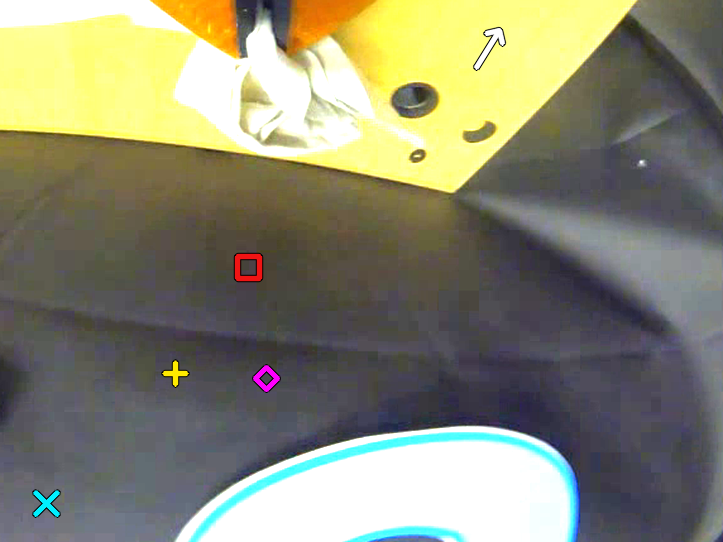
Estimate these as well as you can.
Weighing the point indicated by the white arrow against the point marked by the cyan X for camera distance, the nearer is the point marked by the cyan X.
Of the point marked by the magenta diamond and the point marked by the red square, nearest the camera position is the point marked by the magenta diamond.
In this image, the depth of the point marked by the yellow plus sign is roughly 22.4 centimeters.
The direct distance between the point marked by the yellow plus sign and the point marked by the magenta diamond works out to 5.8 centimeters.
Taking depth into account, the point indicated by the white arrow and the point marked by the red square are 32.8 centimeters apart.
